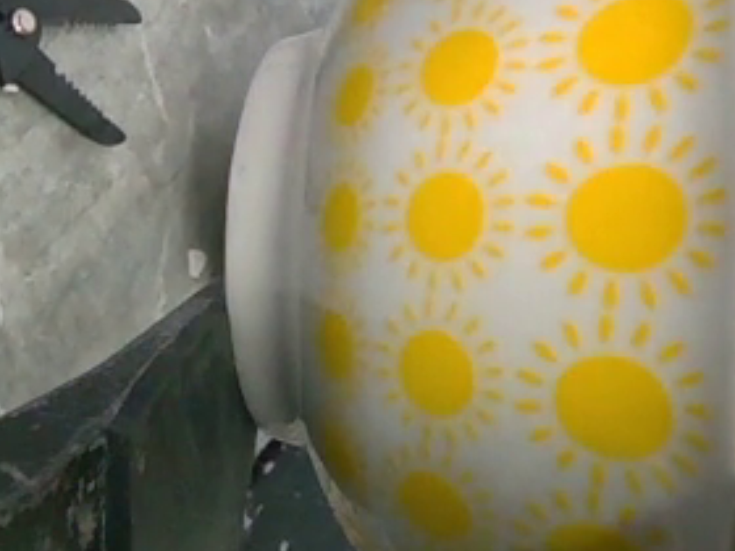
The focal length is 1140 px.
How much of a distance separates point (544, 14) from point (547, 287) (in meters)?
0.03

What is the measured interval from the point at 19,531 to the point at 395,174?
1.82 inches

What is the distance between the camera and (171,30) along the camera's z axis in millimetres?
403

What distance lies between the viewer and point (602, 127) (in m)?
0.10

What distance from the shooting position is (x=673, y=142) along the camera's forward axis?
0.09 meters

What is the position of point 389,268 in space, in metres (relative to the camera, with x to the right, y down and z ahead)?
(0.002, -0.001, 0.108)

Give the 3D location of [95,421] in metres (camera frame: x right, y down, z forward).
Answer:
(-0.022, 0.012, 0.100)

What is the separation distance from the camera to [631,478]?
0.317ft

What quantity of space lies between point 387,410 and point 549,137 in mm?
30

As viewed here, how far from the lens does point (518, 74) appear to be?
0.10 m

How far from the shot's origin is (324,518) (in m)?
0.45

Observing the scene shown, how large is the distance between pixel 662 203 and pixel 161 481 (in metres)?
0.05

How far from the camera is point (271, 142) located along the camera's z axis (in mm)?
124

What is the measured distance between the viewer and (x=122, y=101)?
38.3cm

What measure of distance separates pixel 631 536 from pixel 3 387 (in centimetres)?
27.3

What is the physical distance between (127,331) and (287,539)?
0.11m

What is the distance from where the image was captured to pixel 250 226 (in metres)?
0.12

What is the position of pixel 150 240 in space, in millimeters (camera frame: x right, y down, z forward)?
(-70, -13, 389)
